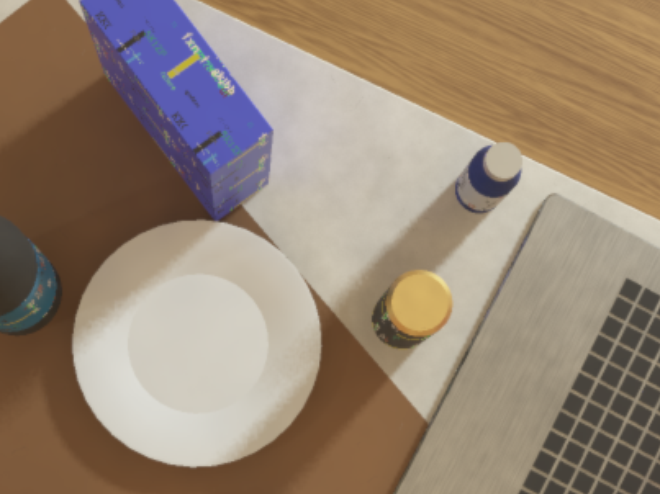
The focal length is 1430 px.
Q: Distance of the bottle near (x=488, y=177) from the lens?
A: 1.17 m
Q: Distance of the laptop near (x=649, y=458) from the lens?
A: 1.24 m
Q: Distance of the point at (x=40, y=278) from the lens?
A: 1.11 m
